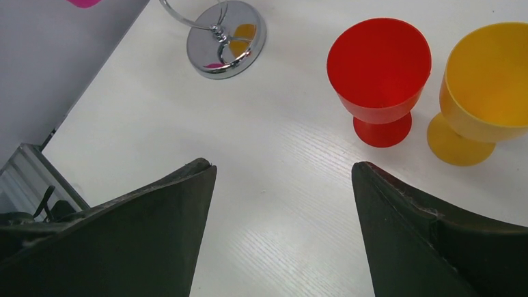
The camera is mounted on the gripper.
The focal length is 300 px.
- If the gripper must move away from the red plastic goblet at pixel (379, 57), should it shift right or left in this view?
- left
- Suppose the red plastic goblet at pixel (379, 57) leans over sideways onto the yellow goblet at pixel (509, 88). Which side of the red plastic goblet at pixel (379, 57) should be propped, left or right, camera's view?
- right
